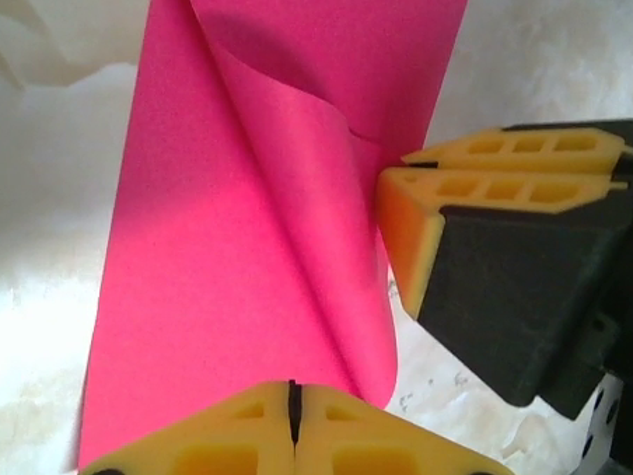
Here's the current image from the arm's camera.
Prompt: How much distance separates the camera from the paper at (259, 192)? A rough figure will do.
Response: 140 mm.

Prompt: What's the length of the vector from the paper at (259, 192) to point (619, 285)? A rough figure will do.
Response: 85 mm.

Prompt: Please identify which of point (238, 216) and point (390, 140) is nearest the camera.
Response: Point (238, 216).

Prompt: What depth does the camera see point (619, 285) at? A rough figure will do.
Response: 123 mm.

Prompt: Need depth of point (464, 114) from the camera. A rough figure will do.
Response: 186 mm.

